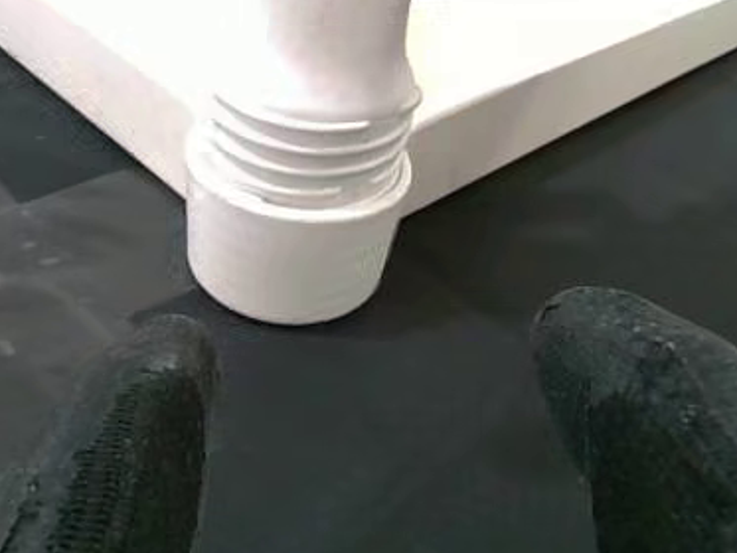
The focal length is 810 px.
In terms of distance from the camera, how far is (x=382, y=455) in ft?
0.585

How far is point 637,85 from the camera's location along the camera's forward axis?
0.325 m

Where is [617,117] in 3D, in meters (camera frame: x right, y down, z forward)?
(0.100, -0.064, 0.329)

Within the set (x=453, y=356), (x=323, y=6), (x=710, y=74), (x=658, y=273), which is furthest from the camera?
(x=710, y=74)

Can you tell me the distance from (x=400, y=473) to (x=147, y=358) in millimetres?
100

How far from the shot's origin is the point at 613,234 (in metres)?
0.263

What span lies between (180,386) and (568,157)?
9.25 inches

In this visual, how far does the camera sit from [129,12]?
0.251 meters

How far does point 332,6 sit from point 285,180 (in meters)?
0.042

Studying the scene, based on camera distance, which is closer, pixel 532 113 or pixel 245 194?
pixel 245 194

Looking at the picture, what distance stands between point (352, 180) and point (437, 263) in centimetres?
5.5

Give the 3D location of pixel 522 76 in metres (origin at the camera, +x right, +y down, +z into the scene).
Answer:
(0.048, -0.063, 0.255)

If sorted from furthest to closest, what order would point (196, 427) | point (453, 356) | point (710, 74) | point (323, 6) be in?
point (710, 74)
point (453, 356)
point (323, 6)
point (196, 427)

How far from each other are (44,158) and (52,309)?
0.212ft

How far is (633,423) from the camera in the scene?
78 millimetres

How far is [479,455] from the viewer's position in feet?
0.599

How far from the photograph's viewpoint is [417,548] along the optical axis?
162mm

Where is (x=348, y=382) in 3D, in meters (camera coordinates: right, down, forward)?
(-0.005, 0.025, 0.193)

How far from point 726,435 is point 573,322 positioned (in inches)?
1.06

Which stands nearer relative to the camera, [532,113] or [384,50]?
[384,50]

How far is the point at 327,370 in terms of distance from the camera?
7.68 inches

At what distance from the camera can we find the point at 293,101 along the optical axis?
6.74 inches
